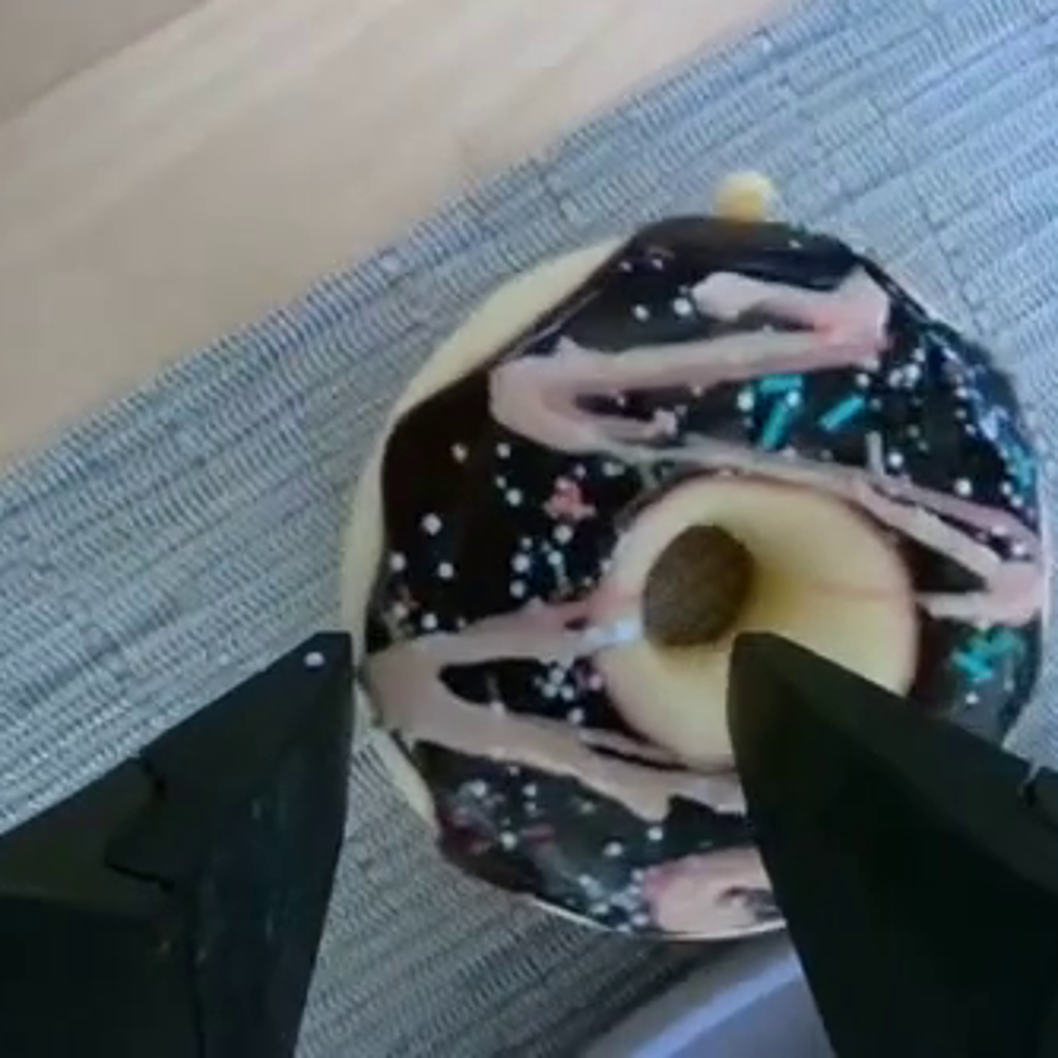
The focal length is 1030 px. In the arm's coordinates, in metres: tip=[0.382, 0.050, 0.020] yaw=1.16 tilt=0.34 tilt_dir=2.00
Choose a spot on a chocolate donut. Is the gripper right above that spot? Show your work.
Chocolate donut: at (695, 565)
Spot straight below the gripper: (512, 676)
Offset right in the picture ≈ 0.023 m
Offset up in the picture ≈ 0.010 m
Picture right, in the arm's axes = (cos(yaw), sin(yaw)) = (cos(1.16), sin(1.16)) = (0.399, 0.917)
Picture up, in the arm's axes = (-sin(yaw), cos(yaw)) = (-0.917, 0.399)
Move = offset right * picture right + offset up * picture up = 0.023 * (0.399, 0.917) + 0.010 * (-0.917, 0.399) = (0.000, 0.025) m
Goal = tip + move = (0.382, 0.050) + (0.000, 0.025) = (0.382, 0.075) m
Length of the move = sqrt(0.000^2 + 0.025^2) = 0.025 m
Lined up (within 0.02 m)? 0.025 >= 0.02, so no
